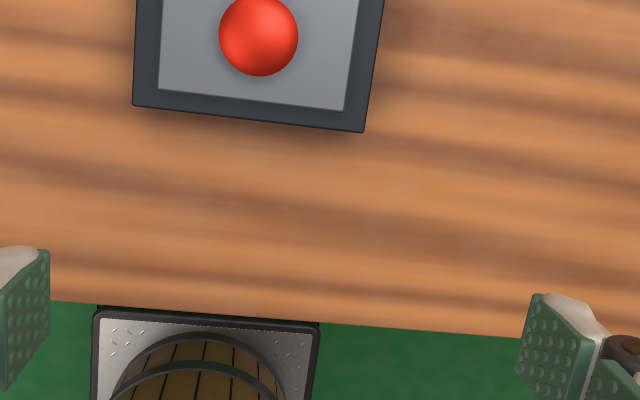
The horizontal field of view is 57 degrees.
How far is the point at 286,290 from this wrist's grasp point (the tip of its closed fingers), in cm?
28.7

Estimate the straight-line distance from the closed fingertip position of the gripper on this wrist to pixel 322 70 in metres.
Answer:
0.224

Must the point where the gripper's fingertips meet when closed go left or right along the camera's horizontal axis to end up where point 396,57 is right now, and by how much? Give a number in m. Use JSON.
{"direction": "right", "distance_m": 0.056}

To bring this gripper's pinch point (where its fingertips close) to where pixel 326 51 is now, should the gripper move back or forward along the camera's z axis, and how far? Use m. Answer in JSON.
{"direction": "forward", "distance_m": 0.196}

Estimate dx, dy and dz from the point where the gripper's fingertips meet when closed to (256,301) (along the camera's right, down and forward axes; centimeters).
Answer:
(-4.0, 4.6, 28.5)

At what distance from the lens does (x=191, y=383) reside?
1048 millimetres

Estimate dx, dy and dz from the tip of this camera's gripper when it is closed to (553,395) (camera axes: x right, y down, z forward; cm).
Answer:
(5.9, 1.7, -1.1)

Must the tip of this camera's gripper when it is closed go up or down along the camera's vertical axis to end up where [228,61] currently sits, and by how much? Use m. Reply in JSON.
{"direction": "up", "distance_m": 0.105}

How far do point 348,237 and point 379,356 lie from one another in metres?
1.126

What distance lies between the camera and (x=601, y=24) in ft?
1.292

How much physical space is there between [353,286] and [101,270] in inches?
7.02

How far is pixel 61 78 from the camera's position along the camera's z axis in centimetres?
37.5

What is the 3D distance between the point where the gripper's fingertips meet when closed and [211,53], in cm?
22.8

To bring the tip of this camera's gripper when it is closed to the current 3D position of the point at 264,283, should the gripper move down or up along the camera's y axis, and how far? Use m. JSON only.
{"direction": "down", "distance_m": 0.032}

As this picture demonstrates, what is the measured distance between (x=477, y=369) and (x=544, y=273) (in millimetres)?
1160

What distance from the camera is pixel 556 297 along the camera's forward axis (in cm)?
14.6

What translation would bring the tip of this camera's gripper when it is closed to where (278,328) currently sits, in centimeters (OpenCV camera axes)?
(-8.2, 24.4, 111.1)

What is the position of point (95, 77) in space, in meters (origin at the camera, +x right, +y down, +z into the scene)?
(-0.142, -0.078, 0.377)

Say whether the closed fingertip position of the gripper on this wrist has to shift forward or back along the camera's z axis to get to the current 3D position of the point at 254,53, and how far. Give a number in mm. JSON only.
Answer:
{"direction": "forward", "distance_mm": 180}

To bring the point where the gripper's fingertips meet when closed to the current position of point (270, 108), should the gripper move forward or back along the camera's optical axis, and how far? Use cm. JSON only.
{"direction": "forward", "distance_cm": 20.9}
